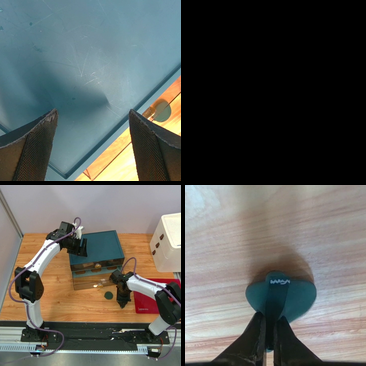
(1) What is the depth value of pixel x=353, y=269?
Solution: 136 millimeters
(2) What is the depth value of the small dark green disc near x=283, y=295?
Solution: 128 millimeters
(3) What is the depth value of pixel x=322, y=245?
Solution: 124 millimeters
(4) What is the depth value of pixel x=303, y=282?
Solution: 137 millimeters
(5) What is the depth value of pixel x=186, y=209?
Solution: 106 millimeters
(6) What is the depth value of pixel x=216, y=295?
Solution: 142 millimeters
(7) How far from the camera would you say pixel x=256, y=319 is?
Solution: 129 millimeters
